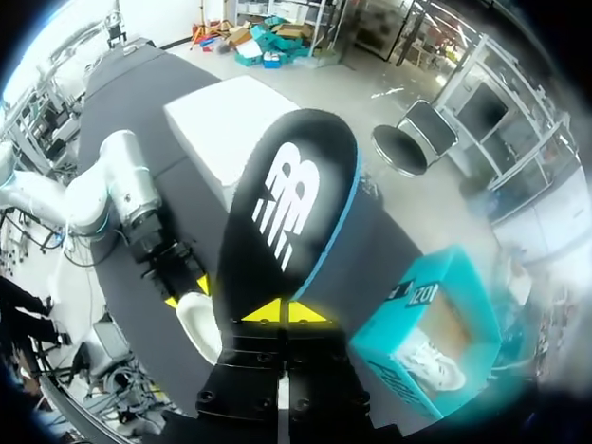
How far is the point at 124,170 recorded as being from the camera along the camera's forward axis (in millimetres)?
263

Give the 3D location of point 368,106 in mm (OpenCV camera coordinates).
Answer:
(911, -1429, 2077)

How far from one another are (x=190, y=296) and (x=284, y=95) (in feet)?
7.245

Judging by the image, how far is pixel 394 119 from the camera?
6.833 feet

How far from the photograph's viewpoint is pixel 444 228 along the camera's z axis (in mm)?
1525

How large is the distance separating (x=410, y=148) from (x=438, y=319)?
94.2 centimetres

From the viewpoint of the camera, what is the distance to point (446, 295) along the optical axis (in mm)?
417

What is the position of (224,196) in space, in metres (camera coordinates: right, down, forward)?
(-0.139, -0.049, 0.371)

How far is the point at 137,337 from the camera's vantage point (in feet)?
0.917

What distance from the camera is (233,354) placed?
0.220 ft

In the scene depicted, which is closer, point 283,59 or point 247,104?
point 247,104

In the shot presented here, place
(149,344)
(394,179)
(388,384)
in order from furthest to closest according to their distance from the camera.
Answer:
1. (394,179)
2. (388,384)
3. (149,344)

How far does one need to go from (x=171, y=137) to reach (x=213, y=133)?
23.2 centimetres

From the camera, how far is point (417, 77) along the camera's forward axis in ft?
10.598

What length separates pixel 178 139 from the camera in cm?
46.9

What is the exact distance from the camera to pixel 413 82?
3.009 m

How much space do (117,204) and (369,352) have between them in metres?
0.535

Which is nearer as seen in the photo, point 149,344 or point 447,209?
point 149,344

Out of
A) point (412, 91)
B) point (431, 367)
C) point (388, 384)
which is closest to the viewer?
point (431, 367)

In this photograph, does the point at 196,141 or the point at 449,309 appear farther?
the point at 449,309

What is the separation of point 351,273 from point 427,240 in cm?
141.5

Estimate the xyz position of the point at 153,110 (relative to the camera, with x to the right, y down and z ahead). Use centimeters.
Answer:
(-54.3, -43.6, 53.6)

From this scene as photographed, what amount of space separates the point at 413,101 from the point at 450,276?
342.6cm
